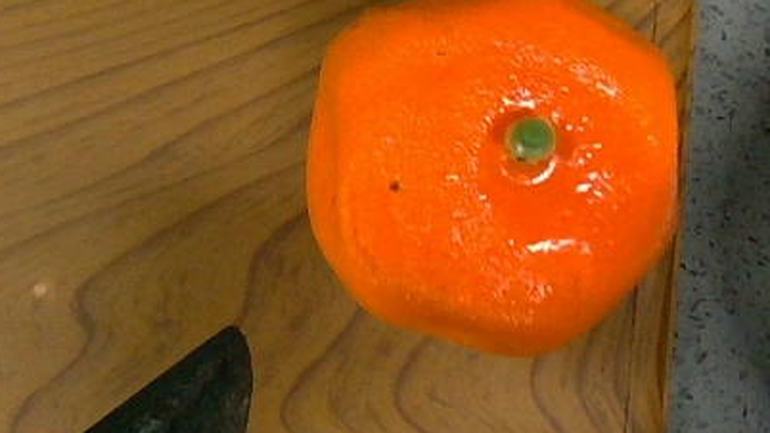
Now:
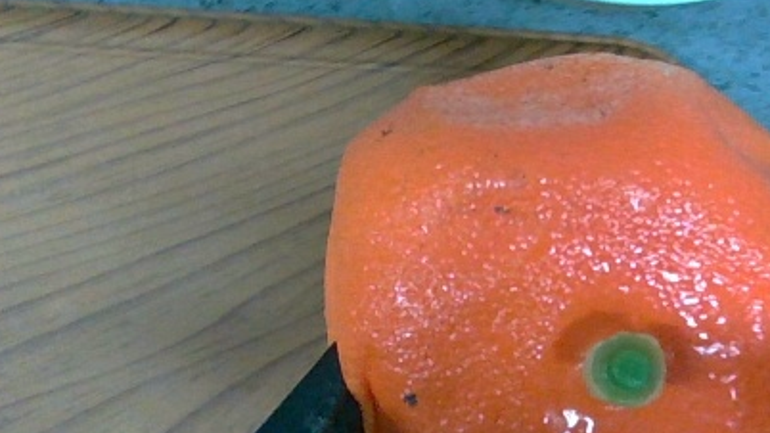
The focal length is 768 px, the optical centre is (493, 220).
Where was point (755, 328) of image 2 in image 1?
moved
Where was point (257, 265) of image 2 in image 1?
[191, 98]
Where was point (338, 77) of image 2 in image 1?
out of view
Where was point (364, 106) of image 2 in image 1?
out of view
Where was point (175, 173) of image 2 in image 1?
out of view
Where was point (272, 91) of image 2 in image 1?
out of view
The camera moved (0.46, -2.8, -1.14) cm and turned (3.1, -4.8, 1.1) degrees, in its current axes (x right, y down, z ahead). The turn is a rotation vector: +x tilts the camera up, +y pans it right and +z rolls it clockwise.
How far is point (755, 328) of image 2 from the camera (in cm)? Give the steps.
In image 1: it moved, so can't triangulate
Depth by eye ≈ 7.9 cm
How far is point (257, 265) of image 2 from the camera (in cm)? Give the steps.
In image 1: (191, 98)
Lens distortion: small
Without the rotation = (191, 98) rotated by (-3.1, 4.8, -1.1) degrees = (263, 148)
Shift in y = 148 - 265 = -117 px
Pixels from centre = 148 - 220 = -72 px
Depth = (focal length * move down - pixels from centre * move ahead) / shift = (768 * (-2.8) - (-72) * (-1.14)) / (-117) = (-2150.4 - 82.08) / (-117) = -2232.48 / (-117) = 19.1 cm
